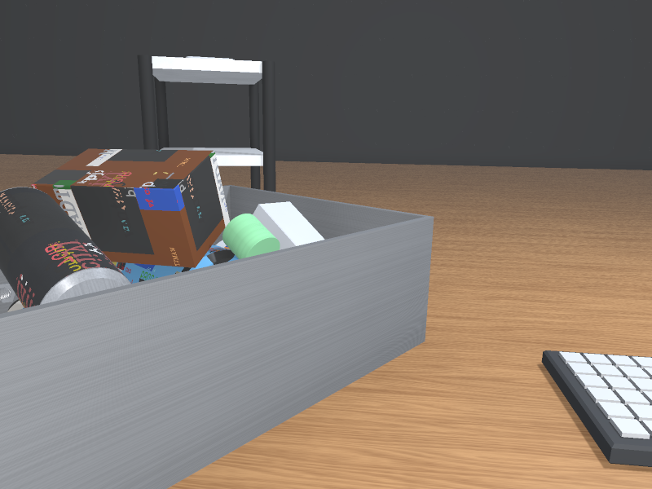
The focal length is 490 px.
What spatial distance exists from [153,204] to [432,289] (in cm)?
36.7

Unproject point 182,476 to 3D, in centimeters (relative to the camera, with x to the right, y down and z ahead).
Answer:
(-8.2, 13.2, 27.5)

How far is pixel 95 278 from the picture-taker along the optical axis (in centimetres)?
26.7

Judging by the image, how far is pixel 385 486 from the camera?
0.274m

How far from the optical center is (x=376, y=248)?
0.375 m

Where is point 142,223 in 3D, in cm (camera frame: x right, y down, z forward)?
(-14.3, -1.6, 37.8)

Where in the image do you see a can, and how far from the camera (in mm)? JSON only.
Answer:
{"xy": [49, 251], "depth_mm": 278}

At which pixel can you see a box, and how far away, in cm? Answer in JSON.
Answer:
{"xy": [143, 203], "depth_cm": 36.7}

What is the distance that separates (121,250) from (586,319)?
1.545 feet

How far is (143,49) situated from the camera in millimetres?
2626

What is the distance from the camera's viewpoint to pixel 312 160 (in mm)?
2674

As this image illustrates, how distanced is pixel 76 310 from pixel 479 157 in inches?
101.92

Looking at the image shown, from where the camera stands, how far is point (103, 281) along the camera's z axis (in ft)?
0.889

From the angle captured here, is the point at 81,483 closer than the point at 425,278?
Yes

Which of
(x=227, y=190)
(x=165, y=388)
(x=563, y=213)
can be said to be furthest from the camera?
(x=563, y=213)

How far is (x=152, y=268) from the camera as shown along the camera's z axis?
0.425 m

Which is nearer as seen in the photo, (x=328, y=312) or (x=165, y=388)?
(x=165, y=388)

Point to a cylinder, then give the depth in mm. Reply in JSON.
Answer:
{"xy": [248, 237], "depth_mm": 397}

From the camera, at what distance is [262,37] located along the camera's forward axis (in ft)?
8.365

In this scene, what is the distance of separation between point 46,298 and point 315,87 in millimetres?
2483
